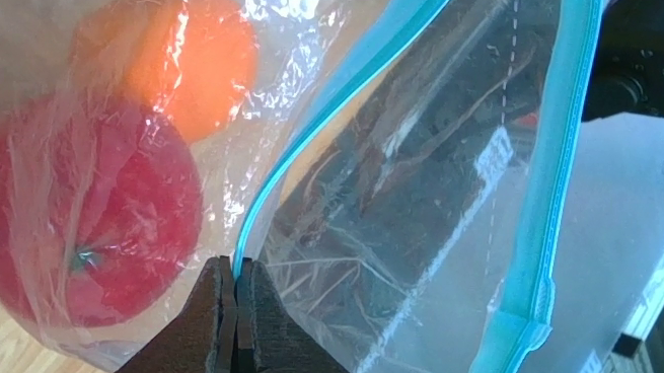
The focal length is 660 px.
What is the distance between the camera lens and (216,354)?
0.09 metres

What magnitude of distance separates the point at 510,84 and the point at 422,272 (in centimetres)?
17.7

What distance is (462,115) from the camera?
1.802 feet

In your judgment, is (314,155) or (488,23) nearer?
(314,155)

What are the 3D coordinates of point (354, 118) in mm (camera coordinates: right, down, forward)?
(13, -47, 459)

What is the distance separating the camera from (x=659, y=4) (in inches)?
18.03

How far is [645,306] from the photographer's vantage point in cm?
90.1

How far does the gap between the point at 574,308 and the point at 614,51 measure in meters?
0.39

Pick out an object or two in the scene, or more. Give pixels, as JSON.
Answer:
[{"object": "light-blue zipper", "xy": [558, 128]}, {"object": "orange", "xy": [168, 58]}, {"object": "red fruit", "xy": [78, 210]}]

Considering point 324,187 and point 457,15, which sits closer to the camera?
point 324,187

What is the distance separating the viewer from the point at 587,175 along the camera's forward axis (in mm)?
727

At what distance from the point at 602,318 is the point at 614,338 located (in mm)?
59

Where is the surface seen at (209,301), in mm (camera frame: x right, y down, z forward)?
(-21, 20, 112)

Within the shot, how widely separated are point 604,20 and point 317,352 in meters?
0.44

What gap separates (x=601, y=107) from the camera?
1.577 ft

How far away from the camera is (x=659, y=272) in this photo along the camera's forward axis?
35.94 inches

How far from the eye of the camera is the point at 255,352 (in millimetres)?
91
